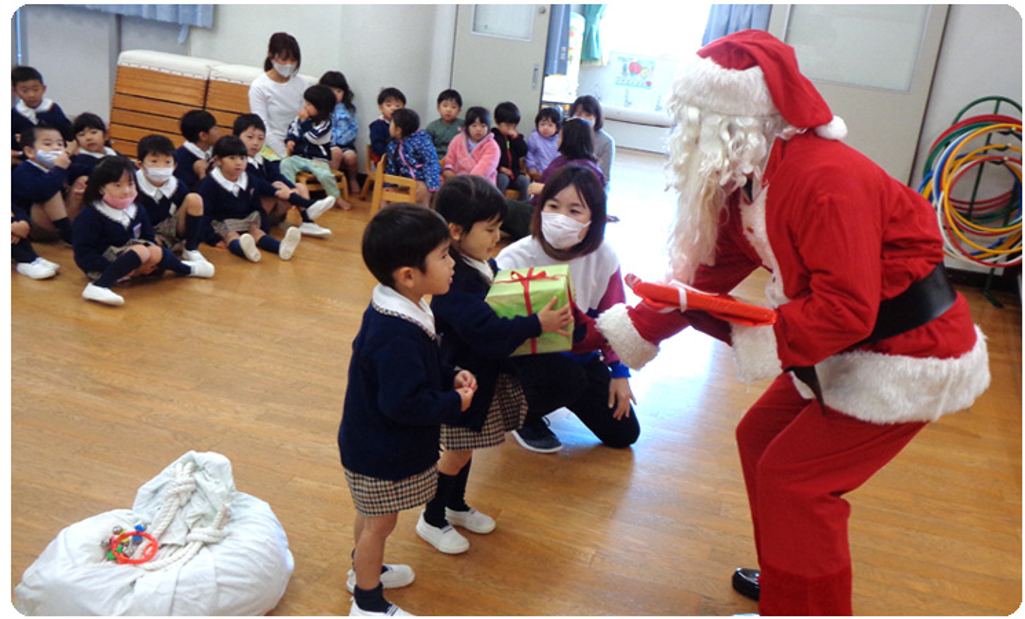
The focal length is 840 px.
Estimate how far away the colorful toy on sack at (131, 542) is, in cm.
185.8
